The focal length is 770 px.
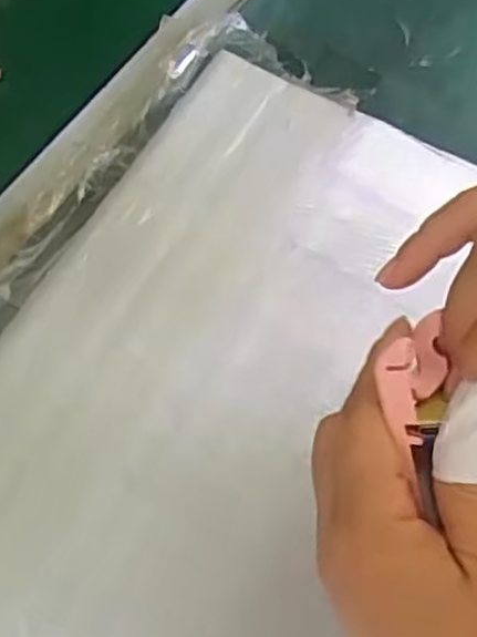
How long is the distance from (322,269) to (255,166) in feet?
0.300

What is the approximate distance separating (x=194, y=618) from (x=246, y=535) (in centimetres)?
5.6

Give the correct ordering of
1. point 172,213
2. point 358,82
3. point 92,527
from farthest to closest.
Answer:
point 358,82
point 172,213
point 92,527

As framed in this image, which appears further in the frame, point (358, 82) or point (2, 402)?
point (358, 82)

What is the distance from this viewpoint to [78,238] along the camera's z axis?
0.526 m

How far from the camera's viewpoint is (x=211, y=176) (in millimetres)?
551

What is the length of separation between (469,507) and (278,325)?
0.301 meters

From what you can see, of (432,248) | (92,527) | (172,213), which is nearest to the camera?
(432,248)

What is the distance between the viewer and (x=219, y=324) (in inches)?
20.50

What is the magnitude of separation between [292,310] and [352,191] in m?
0.104

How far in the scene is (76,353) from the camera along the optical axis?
1.617ft

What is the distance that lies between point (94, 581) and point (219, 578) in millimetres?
74

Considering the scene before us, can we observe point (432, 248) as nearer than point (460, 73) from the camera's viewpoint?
Yes

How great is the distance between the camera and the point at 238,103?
22.38 inches

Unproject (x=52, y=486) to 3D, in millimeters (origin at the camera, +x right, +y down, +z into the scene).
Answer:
(-113, 101, 475)

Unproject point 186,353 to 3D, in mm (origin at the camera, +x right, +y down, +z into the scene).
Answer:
(-34, 23, 511)

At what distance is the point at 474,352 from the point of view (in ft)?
0.779

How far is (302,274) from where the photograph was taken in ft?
1.768

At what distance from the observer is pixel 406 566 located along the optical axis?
22.1cm

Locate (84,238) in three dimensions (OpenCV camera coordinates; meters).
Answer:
(-0.106, -0.055, 0.525)

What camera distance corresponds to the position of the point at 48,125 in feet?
3.129

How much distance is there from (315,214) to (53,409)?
0.227 metres

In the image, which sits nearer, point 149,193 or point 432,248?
point 432,248
